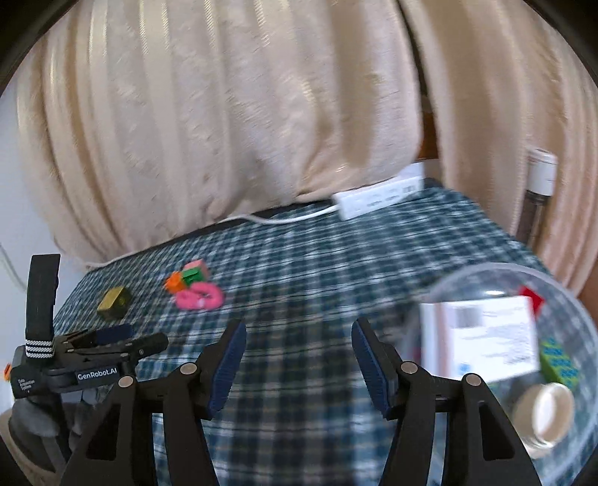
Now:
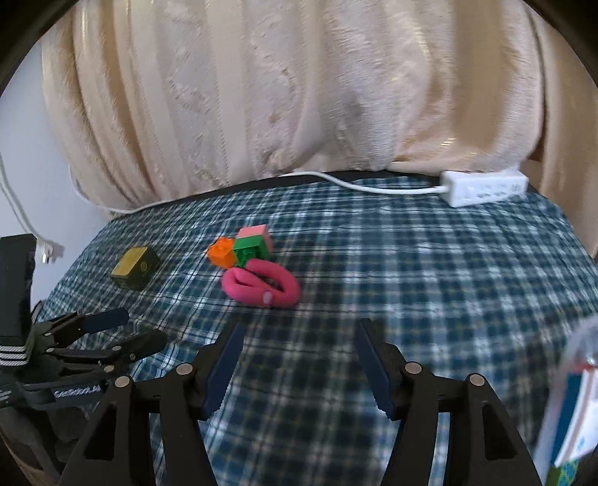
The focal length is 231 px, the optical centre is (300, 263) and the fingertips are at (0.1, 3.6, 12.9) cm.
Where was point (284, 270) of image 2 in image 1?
[212, 286]
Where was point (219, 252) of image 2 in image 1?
[173, 282]
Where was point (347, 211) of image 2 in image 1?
[262, 241]
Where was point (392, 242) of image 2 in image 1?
[290, 256]
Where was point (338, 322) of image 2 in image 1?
[246, 312]
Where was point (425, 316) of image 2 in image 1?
[304, 299]
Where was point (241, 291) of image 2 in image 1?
[186, 302]
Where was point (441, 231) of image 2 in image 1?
[330, 240]
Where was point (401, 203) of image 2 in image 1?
[303, 226]
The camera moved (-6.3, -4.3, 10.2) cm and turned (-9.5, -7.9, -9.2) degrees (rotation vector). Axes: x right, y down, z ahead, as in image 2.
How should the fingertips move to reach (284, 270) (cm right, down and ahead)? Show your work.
Same point in image 1: (212, 286)
Lens distortion: too large to triangulate
Depth ≈ 21.3 cm
Right of the camera = (x - centre x) × depth / focal length = (284 - 300) × 21.3 / 231 = -1.5 cm
Down from the camera = (y - centre y) × depth / focal length = (270 - 263) × 21.3 / 231 = 0.6 cm
Offset = (right, down, depth) - fingertips = (-1.5, 0.6, 21.3) - (0.1, 3.6, 12.9) = (-1.6, -3.0, 8.4) cm
Is that point where the fingertips would close? no
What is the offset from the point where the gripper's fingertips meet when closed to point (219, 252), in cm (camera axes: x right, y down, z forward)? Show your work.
Same point in image 1: (173, 282)
Lens distortion: large, but it has little effect on this depth
Without the rotation = (173, 282) rotated by (9.5, 7.9, 9.2) degrees = (213, 227)
Shift in y = 227 - 252 = -25 px
Pixels from centre = 227 - 263 = -36 px
Depth = (focal length × move down - pixels from centre × move ahead) / shift = (231 × (-4.3) - (-36) × 10.2) / (-25) = (-993.3 - (-367.2)) / (-25) = -626.1 / (-25) = 25.0 cm
Right of the camera ≈ -9.2 cm
Down from the camera ≈ -1.2 cm
Offset = (right, down, depth) - fingertips = (-9.2, -1.2, 25.0) - (0.1, 3.6, 12.9) = (-9.3, -4.8, 12.1) cm
Is that point where the fingertips would close? no
